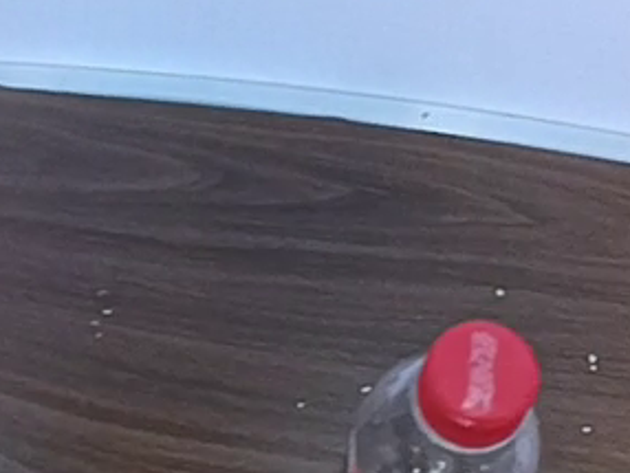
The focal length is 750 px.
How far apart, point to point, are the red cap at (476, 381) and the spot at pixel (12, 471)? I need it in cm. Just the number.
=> 24
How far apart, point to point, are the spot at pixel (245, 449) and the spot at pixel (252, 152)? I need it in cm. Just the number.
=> 17
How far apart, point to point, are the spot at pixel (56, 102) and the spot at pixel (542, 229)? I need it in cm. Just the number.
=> 30
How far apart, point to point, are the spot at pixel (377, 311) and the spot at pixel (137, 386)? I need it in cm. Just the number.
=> 12
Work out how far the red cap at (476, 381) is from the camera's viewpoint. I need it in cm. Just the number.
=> 18
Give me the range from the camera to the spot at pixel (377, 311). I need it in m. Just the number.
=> 0.37
